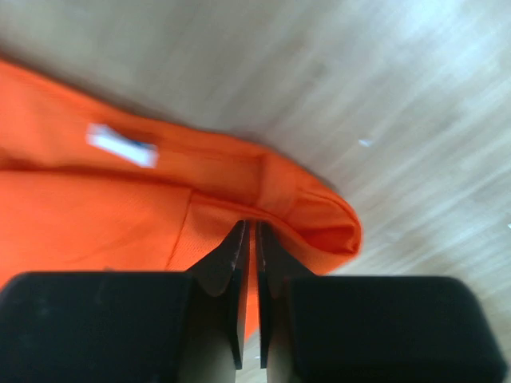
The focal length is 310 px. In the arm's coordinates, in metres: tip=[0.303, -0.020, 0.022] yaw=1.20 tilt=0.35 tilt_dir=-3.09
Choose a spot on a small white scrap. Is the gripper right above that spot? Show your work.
Small white scrap: pixel (140, 153)
Going straight down, the gripper lands at: (250, 228)
Error right in the picture ≈ -0.049 m
Error up in the picture ≈ 0.035 m
Picture right, in the arm's axes = (cos(yaw), sin(yaw)) = (cos(1.20), sin(1.20)) = (0.362, 0.932)
Picture up, in the arm's axes = (-sin(yaw), cos(yaw)) = (-0.932, 0.362)
Move = error right * picture right + error up * picture up = -0.049 * (0.362, 0.932) + 0.035 * (-0.932, 0.362) = (-0.050, -0.033) m
Target = tip + move = (0.303, -0.020) + (-0.050, -0.033) = (0.253, -0.053) m
Distance to move = sqrt((-0.050)^2 + (-0.033)^2) = 0.060 m
Lined up (within 0.02 m)? 0.060 >= 0.02, so no
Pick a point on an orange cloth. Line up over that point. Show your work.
Orange cloth: pixel (81, 207)
Going straight down, the gripper lands at: (250, 228)
Error right in the picture ≈ -0.086 m
Error up in the picture ≈ 0.004 m
Picture right, in the arm's axes = (cos(yaw), sin(yaw)) = (cos(1.20), sin(1.20)) = (0.362, 0.932)
Picture up, in the arm's axes = (-sin(yaw), cos(yaw)) = (-0.932, 0.362)
Move = error right * picture right + error up * picture up = -0.086 * (0.362, 0.932) + 0.004 * (-0.932, 0.362) = (-0.035, -0.079) m
Target = tip + move = (0.303, -0.020) + (-0.035, -0.079) = (0.268, -0.099) m
Distance to move = sqrt((-0.035)^2 + (-0.079)^2) = 0.086 m
Lined up before the move (within 0.02 m)? 0.086 >= 0.02, so no
